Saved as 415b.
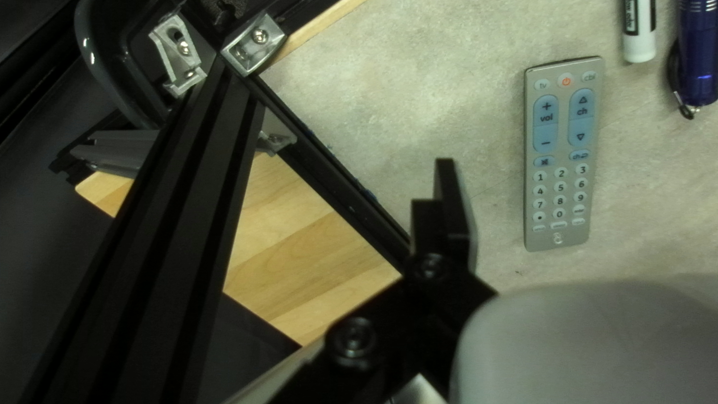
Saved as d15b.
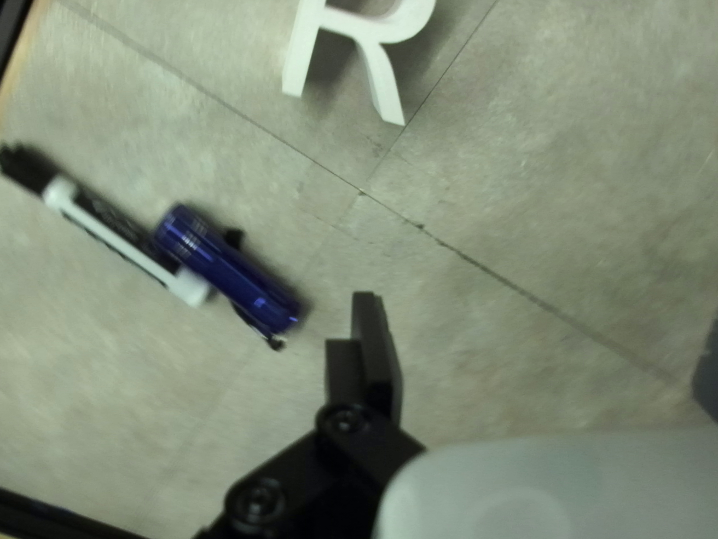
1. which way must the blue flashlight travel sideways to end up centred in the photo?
right
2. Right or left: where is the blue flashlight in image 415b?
right
